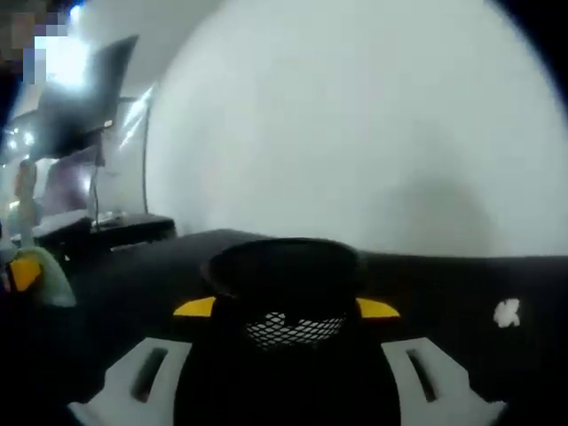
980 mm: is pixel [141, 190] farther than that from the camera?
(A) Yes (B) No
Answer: A
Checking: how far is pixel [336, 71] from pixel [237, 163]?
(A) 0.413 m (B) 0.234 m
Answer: A
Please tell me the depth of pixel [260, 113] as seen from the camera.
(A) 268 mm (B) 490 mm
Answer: B
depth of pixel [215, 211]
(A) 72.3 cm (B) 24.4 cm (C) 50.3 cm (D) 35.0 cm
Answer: A
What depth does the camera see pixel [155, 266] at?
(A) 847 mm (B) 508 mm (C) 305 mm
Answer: C
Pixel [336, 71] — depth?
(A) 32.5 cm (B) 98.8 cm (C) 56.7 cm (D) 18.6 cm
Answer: A
